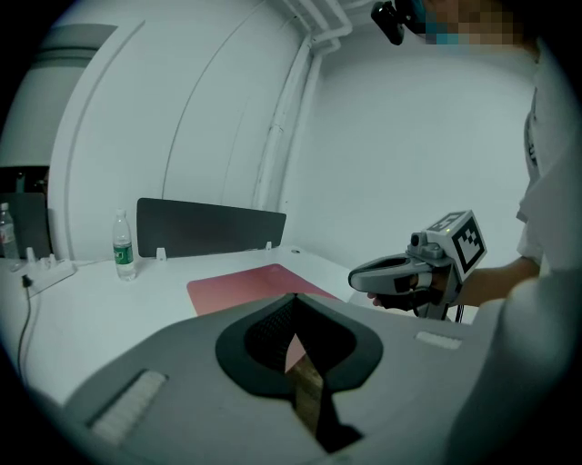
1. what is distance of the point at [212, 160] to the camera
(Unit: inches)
23.5 inches, roughly.
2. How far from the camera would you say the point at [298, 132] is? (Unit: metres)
0.890 metres.
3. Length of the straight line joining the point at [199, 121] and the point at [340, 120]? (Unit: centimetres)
Looks like 97.9 centimetres.
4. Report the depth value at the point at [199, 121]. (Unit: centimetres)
47.6 centimetres.
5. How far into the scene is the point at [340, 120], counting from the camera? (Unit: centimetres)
It's roughly 87.8 centimetres from the lens.
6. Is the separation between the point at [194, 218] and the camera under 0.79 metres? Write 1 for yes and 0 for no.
1
